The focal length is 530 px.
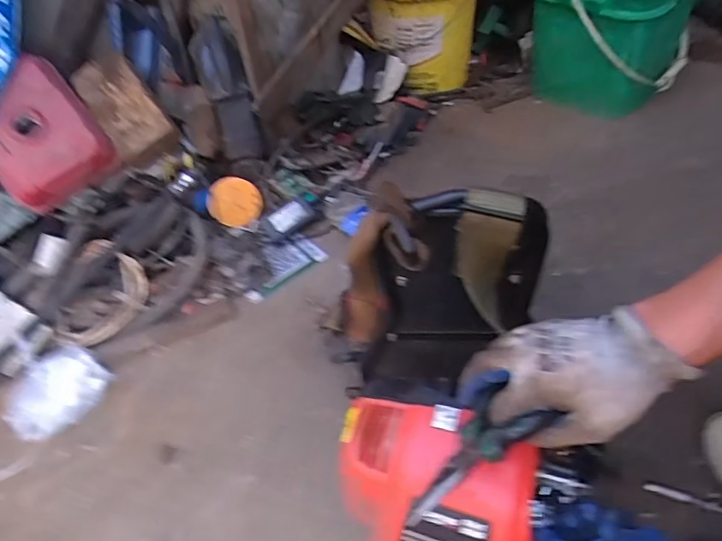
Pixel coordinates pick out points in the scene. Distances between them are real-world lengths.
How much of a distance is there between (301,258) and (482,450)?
703 millimetres

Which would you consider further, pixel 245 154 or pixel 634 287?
pixel 245 154

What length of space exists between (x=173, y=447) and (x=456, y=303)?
1.583 feet

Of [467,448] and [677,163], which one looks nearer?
[467,448]

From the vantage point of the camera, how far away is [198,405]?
839 millimetres

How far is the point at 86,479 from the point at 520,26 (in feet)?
4.76

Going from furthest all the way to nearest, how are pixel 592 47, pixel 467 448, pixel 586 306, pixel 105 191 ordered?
pixel 592 47, pixel 105 191, pixel 586 306, pixel 467 448

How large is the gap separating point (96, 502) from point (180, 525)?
13.0cm

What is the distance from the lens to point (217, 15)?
1.12m

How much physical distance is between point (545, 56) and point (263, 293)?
93.1 cm

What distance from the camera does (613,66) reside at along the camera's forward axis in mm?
1208

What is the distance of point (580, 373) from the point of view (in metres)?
0.37

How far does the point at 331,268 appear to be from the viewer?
1.00 meters

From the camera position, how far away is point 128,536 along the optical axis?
71.6cm

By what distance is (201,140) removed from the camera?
1078 mm

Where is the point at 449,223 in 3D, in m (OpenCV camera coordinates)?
(0.085, -0.046, 0.510)

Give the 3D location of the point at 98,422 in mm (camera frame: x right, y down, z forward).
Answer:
(-407, 235, 836)

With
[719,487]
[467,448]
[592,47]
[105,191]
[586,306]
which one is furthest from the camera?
[592,47]

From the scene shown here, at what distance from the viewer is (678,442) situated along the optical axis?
72.4 cm

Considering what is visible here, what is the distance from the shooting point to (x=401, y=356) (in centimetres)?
69.7

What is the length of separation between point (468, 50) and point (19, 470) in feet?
4.40

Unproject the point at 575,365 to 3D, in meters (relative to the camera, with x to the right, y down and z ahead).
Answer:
(0.149, 0.066, 0.370)

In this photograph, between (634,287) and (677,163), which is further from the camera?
(677,163)
